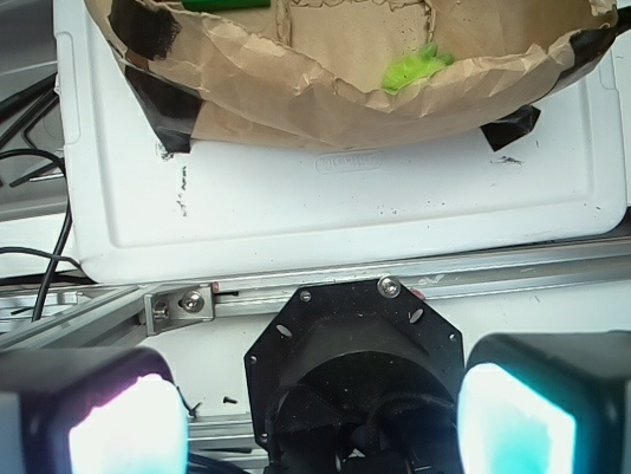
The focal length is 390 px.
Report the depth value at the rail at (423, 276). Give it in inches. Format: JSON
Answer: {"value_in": 11}
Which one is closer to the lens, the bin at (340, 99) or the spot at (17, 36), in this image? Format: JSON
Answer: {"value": "bin at (340, 99)"}
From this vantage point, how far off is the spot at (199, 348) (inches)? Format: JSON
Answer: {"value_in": 12}
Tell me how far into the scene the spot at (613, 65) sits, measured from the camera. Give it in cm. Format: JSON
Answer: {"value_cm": 27}
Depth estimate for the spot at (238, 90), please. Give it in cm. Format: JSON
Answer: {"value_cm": 16}
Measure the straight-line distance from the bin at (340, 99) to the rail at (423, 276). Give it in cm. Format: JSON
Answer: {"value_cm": 17}
